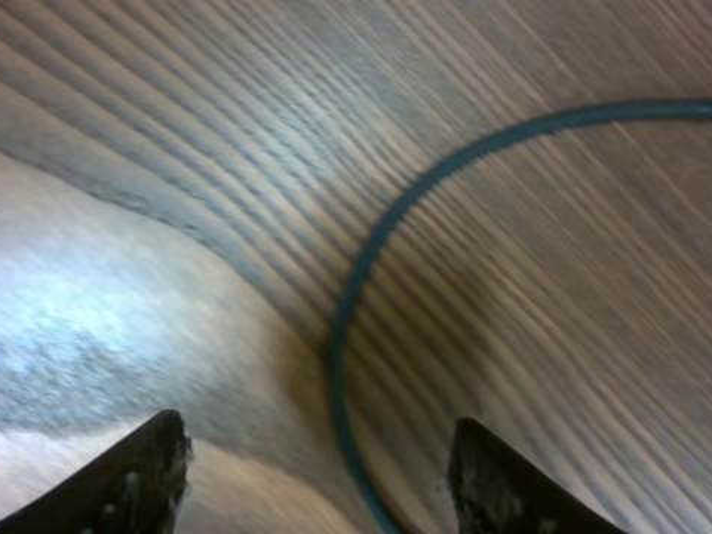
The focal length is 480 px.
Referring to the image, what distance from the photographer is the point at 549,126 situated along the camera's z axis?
0.124 metres

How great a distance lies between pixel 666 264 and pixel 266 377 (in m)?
0.109

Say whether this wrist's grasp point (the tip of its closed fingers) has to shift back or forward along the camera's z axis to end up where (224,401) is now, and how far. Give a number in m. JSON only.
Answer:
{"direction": "forward", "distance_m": 0.033}

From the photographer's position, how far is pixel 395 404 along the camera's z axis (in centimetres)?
13.0

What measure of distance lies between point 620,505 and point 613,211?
0.081 meters

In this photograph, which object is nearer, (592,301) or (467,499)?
(467,499)

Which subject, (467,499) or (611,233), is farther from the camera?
(611,233)

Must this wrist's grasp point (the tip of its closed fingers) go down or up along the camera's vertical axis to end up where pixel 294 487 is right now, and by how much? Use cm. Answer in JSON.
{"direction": "down", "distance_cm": 2.7}

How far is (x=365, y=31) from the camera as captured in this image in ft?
0.392

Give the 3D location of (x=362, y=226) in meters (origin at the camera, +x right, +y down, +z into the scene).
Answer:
(0.001, -0.010, 0.125)

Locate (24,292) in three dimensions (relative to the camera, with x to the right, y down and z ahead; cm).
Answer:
(-8.9, 0.7, 12.2)

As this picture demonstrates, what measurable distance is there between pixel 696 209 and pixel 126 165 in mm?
147

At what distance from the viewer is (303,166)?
122 mm

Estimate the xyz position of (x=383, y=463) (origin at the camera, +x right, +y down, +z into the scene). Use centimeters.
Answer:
(0.7, 5.4, 13.2)

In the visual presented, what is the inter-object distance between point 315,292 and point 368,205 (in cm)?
2.7

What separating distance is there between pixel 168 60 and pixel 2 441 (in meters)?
0.113

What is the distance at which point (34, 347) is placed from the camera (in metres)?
0.124

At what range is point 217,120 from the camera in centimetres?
12.0

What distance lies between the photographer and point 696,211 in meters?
0.128

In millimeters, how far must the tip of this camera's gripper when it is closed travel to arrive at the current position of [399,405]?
40

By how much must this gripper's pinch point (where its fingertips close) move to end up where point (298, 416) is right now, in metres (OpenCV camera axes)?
(-0.008, 0.006, 0.034)

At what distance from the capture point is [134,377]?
0.413 ft

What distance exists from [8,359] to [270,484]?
0.260 feet

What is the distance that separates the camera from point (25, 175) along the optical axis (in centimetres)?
11.9

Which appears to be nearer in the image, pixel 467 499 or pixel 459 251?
pixel 467 499
